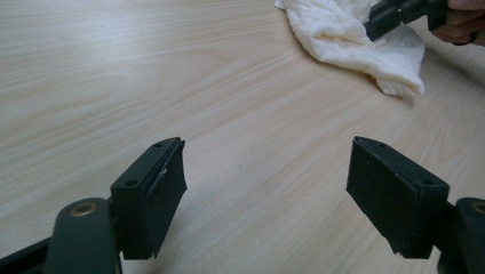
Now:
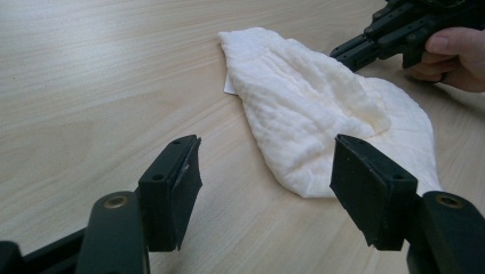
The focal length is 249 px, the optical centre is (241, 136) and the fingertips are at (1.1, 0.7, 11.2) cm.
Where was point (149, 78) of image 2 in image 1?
[200, 38]
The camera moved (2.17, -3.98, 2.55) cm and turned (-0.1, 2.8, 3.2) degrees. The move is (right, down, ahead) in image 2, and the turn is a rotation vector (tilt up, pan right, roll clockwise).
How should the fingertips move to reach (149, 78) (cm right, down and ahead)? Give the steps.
Match in image 1: (200, 38)
Lens distortion: small
Corrected for the turn = (200, 38) rotated by (0.1, -2.8, -3.2) degrees = (182, 39)
Disparity in y = 39 − 78 = -39 px
Pixels from centre = 39 − 136 = -97 px
Depth = (focal length × move down − pixels from centre × move ahead) ÷ disparity = (249 × (-3.98) − (-97) × 2.55) ÷ (-39) = (-991.02 − (-247.35)) ÷ (-39) = -743.67 ÷ (-39) = 19.1 cm
Right of the camera = (x − centre x) × depth ÷ focal length = (149 − 241) × 19.1 ÷ 249 = -7.1 cm
Down from the camera = (y − centre y) × depth ÷ focal length = (78 − 136) × 19.1 ÷ 249 = -4.4 cm
From the fingertips = (right, down, depth) − fingertips = (-7.1, -4.4, 19.1) − (1.1, 0.7, 11.2) = (-8.2, -5.1, 7.9) cm
Between the fingers? no
